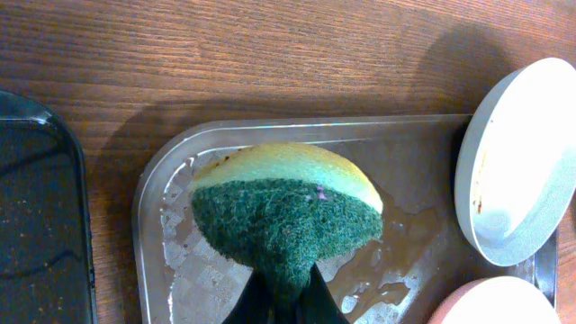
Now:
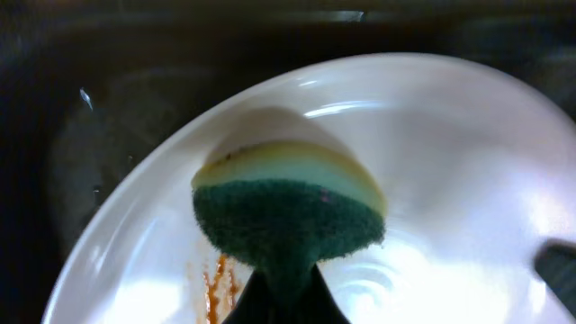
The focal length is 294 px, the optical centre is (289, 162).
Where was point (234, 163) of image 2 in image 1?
moved
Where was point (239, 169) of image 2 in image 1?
moved
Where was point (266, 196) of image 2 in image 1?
moved
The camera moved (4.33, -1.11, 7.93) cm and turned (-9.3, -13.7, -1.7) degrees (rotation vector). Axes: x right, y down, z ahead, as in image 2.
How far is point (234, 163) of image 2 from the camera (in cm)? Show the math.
In image 1: it moved, so can't triangulate
Depth by eye ≈ 9.1 cm
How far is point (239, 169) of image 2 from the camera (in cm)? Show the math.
In image 1: it moved, so can't triangulate
Depth by eye ≈ 8.9 cm
